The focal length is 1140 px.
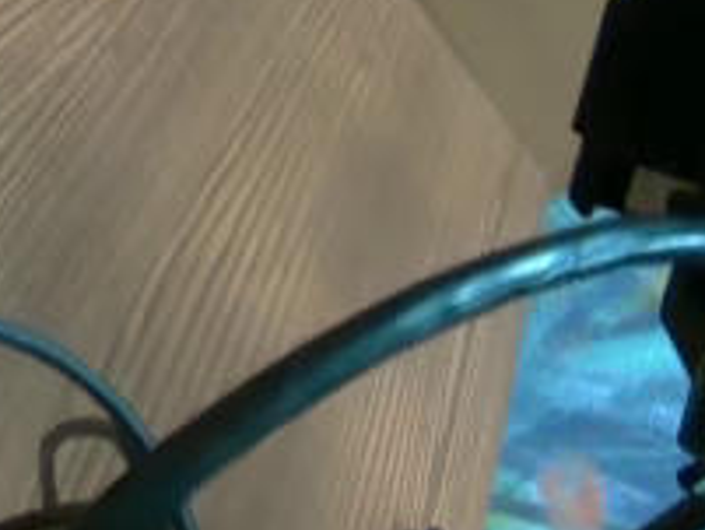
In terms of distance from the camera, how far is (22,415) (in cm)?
43.6

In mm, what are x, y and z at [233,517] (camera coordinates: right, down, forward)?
(-55, 113, 513)

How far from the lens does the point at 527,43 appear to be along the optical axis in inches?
34.50

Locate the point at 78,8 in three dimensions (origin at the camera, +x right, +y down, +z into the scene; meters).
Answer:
(-0.135, -0.127, 0.552)

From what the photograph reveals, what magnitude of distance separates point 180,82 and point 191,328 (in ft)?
0.462

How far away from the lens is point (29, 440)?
43.3cm

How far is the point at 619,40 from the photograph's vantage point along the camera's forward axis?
0.207 meters

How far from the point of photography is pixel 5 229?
462 mm

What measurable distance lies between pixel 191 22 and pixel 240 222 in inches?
4.69

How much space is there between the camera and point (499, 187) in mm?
860

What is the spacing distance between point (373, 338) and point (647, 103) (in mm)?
128

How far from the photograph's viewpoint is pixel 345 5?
77.6cm

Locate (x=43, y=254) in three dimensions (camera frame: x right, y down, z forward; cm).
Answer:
(-13.2, -0.5, 47.6)

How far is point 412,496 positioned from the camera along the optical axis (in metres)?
0.634

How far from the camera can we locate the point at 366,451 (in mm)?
615

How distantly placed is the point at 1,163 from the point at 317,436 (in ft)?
0.707
